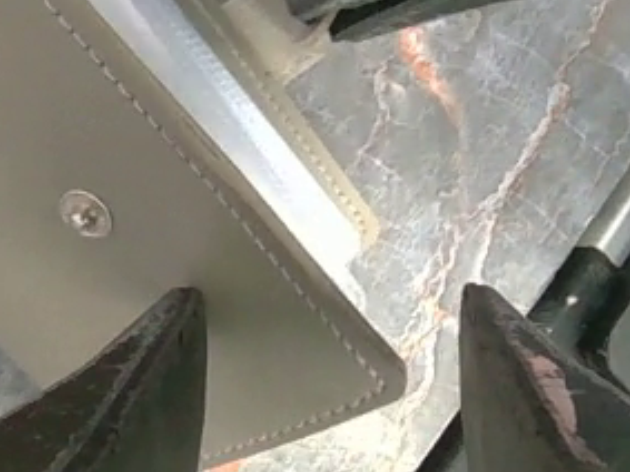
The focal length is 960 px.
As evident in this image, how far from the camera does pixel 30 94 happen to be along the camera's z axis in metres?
0.138

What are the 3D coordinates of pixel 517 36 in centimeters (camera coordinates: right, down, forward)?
(5.3, -5.2, 24.8)

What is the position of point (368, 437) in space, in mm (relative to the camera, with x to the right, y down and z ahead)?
(13, 48, 232)

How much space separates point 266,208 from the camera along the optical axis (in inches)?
5.31

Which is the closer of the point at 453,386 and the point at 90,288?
the point at 90,288

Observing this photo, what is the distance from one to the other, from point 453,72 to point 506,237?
4.5 centimetres

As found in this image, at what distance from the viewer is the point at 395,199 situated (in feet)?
0.768

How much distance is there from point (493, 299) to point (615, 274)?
13.7 centimetres

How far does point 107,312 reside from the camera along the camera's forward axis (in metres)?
0.158

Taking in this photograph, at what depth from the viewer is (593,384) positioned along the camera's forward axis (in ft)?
0.338

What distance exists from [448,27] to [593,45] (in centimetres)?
4.7

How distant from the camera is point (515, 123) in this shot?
24.9 centimetres

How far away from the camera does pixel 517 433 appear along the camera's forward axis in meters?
0.103

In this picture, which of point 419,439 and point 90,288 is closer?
point 90,288

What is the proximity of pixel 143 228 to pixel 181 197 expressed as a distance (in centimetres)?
1.1

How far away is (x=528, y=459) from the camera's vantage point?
0.098m

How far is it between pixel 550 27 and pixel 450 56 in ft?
0.109

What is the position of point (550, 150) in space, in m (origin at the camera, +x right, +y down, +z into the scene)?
(0.063, -0.023, 0.254)

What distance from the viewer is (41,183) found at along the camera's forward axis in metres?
0.148

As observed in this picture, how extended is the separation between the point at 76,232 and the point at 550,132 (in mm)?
146
